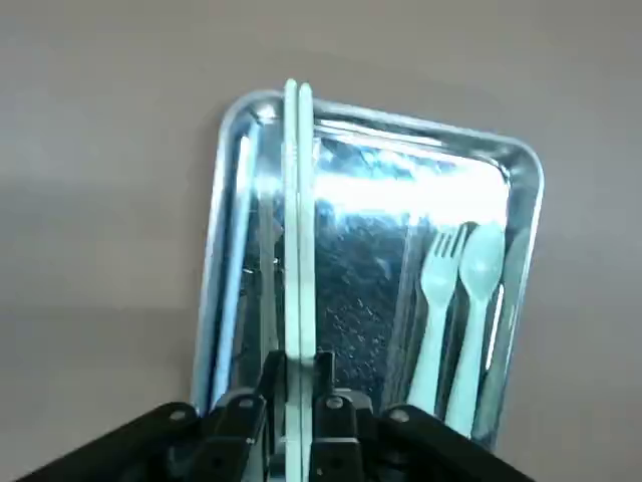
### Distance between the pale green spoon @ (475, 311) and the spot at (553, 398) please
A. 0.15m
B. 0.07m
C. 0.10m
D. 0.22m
C.

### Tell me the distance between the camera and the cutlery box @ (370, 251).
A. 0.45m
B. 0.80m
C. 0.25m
C.

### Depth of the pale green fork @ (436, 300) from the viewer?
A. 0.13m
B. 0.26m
B.

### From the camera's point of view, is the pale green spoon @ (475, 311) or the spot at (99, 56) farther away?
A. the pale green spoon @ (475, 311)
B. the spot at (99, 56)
A.

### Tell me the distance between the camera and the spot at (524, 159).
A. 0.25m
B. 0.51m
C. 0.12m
A.

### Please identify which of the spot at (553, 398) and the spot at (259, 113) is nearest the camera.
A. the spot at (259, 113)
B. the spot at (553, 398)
A.

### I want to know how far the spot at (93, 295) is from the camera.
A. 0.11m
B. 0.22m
B.

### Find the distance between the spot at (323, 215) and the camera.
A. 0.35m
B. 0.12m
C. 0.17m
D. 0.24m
D.

